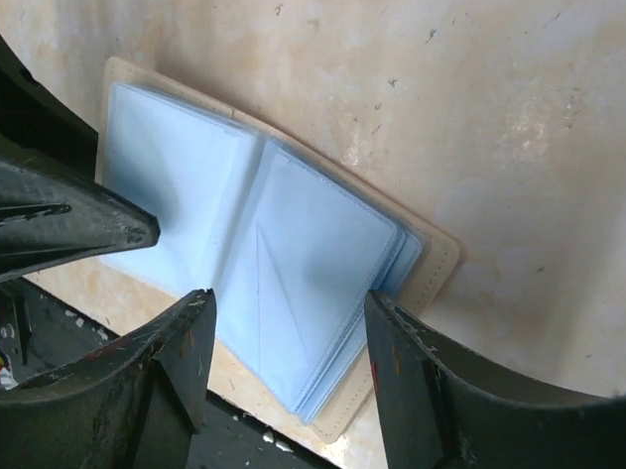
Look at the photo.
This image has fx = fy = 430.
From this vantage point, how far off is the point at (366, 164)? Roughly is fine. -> Roughly 15 centimeters.
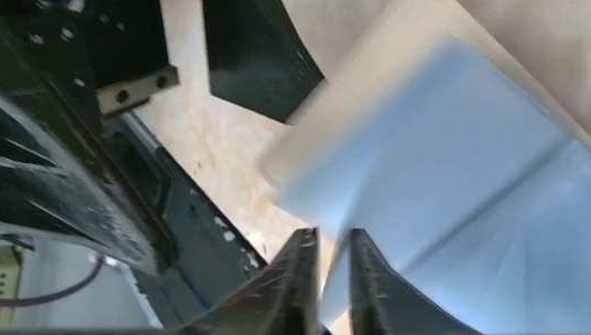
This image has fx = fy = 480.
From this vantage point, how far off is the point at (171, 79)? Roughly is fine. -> Roughly 22 centimeters.
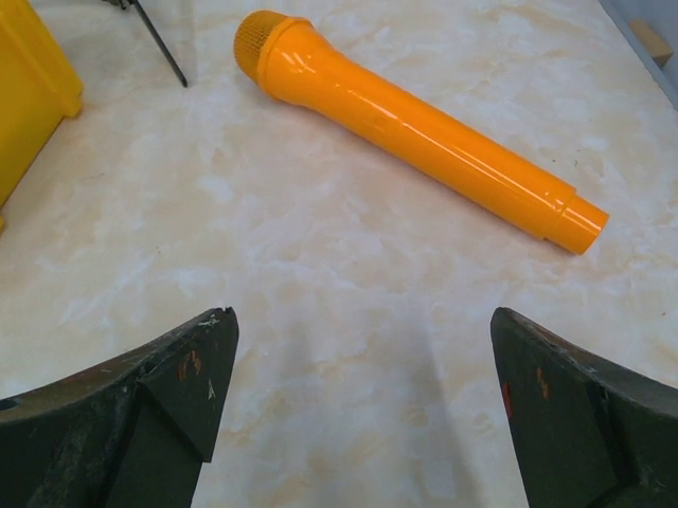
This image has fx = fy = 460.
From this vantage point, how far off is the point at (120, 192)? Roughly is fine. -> Roughly 27 centimeters.
